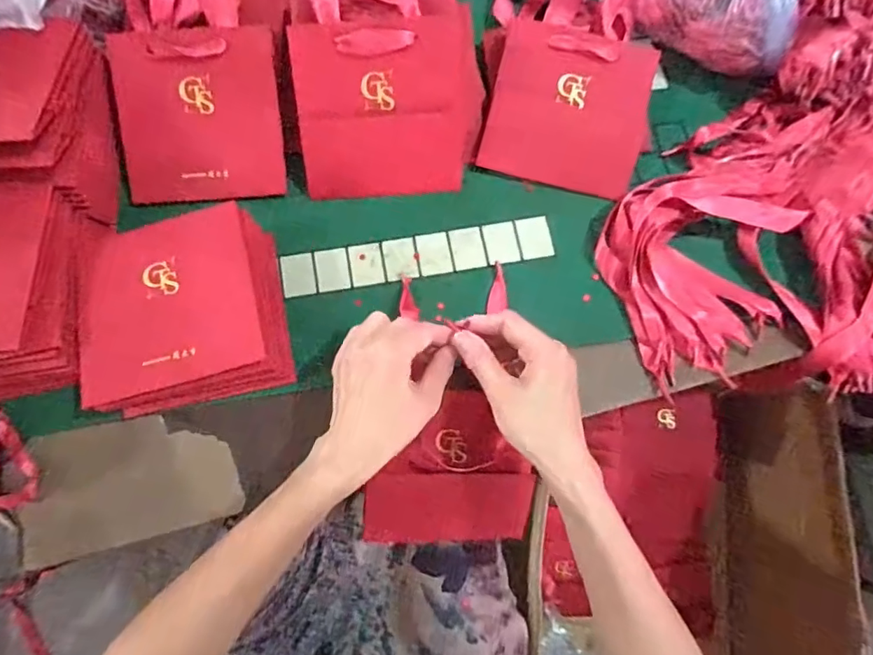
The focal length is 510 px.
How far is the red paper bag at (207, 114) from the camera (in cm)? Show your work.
Edge pixels: (116, 112), (281, 113)
True size ≈ 14.6 cm
Size in pixels = √((281 − 116)² + (113 − 112)²) = 165 px
Distance from the camera = focal length × true size / size in pixels = 510 × 14.6 / 165 = 45.1 cm
